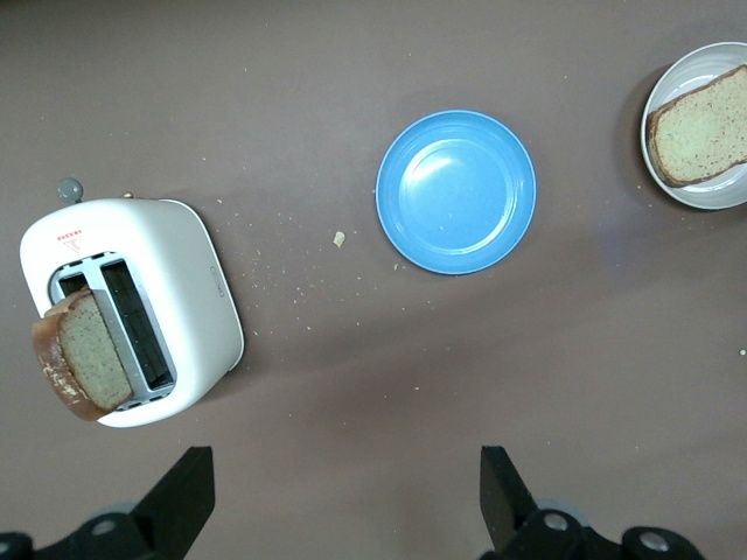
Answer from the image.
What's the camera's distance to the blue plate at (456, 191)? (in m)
0.569 metres.
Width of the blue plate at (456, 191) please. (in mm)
200 millimetres.
